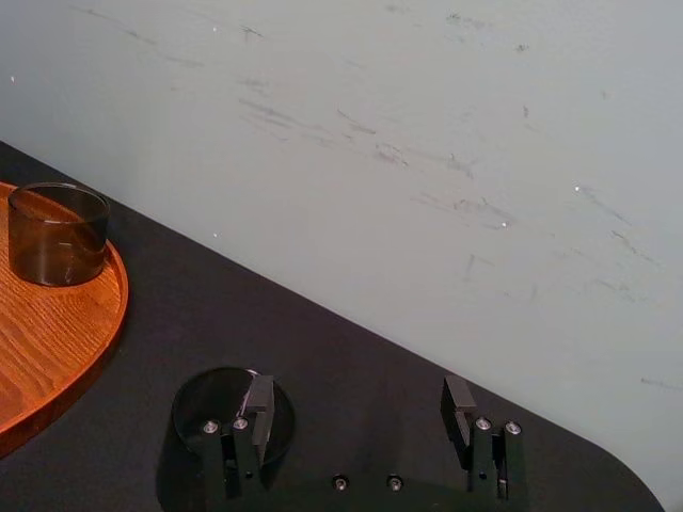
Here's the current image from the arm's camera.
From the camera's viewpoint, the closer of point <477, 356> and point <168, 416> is point <168, 416>.
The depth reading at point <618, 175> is 33.2 centimeters.
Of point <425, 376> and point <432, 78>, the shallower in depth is point <432, 78>.
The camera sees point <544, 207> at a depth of 35.7 centimeters.
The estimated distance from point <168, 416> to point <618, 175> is 37.8 centimeters.
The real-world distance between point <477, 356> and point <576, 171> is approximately 19.5 centimeters.
